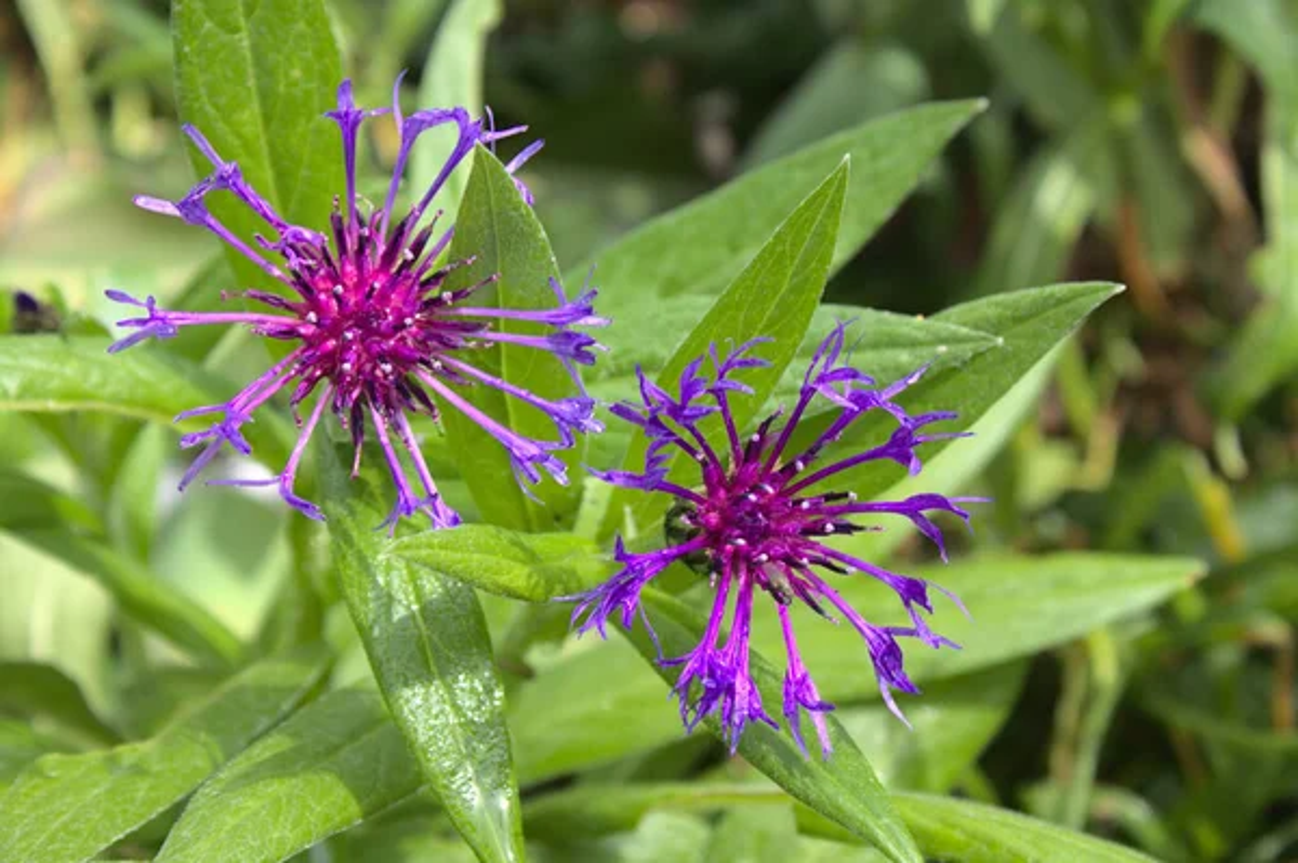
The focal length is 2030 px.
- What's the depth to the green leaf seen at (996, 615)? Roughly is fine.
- ~0.29 metres
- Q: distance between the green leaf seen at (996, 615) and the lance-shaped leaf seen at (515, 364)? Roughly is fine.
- ~0.10 metres
